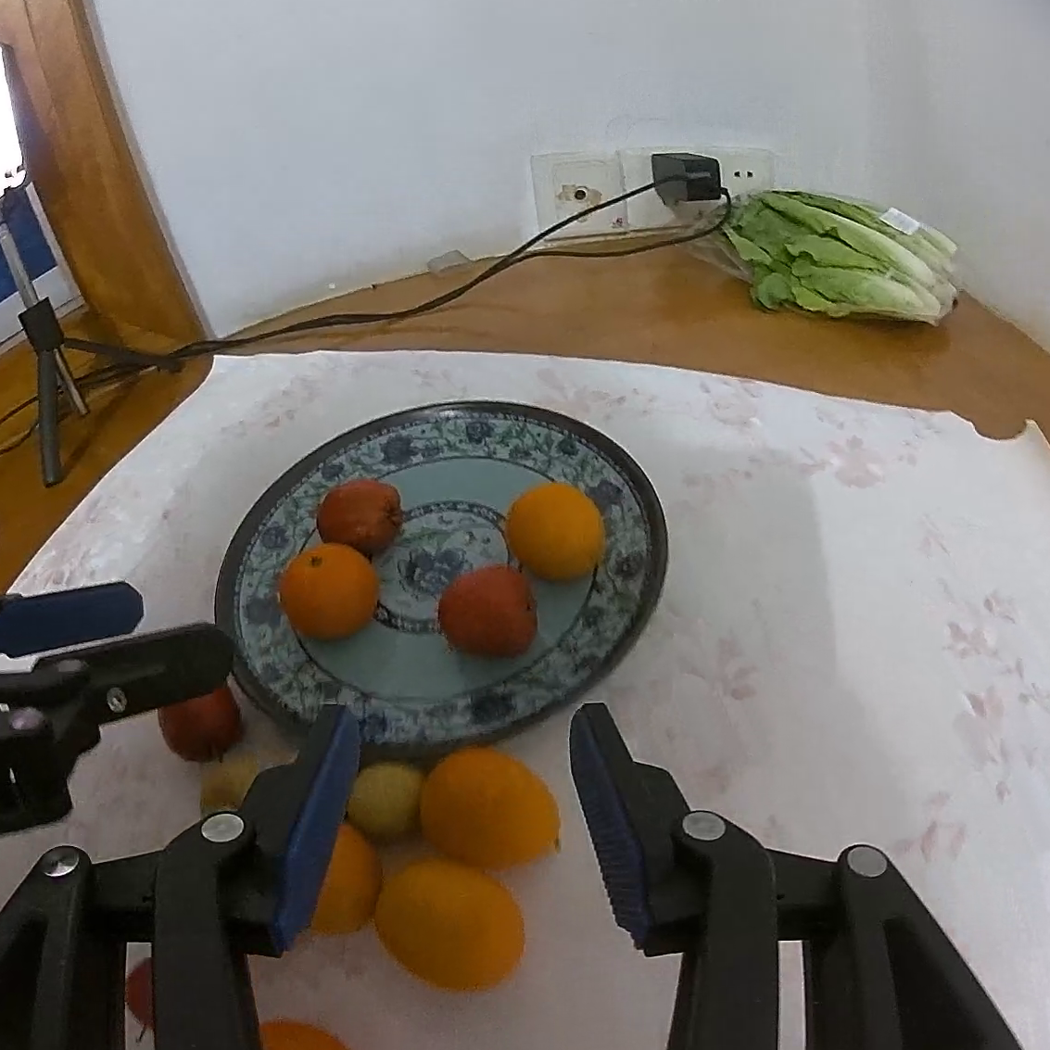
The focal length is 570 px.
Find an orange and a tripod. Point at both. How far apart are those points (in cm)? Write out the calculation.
Orange: at (329, 587), depth ~ 19.3 cm
Tripod: at (41, 322), depth ~ 34.9 cm
Offset in the image plane ~ 37.7 cm
Depth offset = 34.9 - 19.3 = 15.6 cm
Straight-line distance = sqrt(offset in the image plane**2 + depth offset**2) = sqrt(37.7**2 + 15.6**2) = 40.8 cm
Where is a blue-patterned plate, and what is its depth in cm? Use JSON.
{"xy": [463, 461], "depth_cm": 26.2}
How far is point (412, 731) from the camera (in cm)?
17.2
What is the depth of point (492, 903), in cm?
12.2
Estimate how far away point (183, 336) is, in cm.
46.1
